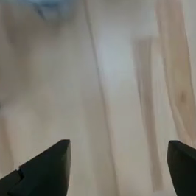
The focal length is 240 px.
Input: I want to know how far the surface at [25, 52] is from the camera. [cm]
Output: 34.3 cm
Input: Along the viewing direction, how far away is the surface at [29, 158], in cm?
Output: 34.4 cm
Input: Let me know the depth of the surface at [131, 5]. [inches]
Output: 14.1 in
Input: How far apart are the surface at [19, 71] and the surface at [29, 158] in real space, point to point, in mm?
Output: 127 mm
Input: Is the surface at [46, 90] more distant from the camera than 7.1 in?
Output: yep
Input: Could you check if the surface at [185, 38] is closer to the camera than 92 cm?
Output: yep
